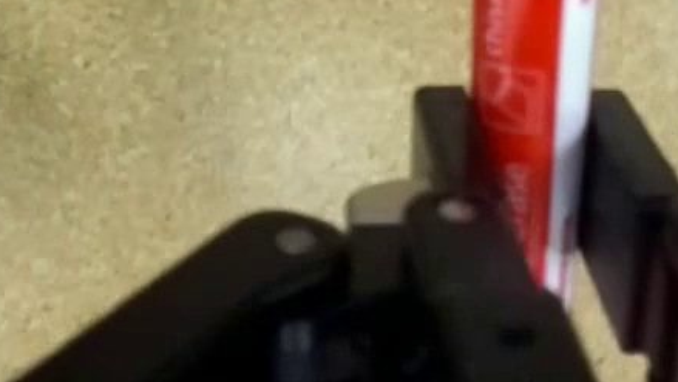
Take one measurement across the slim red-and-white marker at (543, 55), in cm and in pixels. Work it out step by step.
Physical span ~ 1.6 cm
Edges: (473, 48), (591, 61)
Span in the image = sqrt((591 - 473)**2 + (61 - 48)**2) = 119 px
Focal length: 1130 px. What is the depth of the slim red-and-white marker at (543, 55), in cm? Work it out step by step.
Distance = focal length * physical span / span in the image = 1130 * 1.6 / 119 = 15.2 cm
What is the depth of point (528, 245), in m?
0.156
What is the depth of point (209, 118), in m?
0.307
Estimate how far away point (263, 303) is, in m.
0.109
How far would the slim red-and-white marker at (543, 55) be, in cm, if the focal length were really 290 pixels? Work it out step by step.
Distance = focal length * physical span / span in the image = 290 * 1.6 / 119 = 3.9 cm
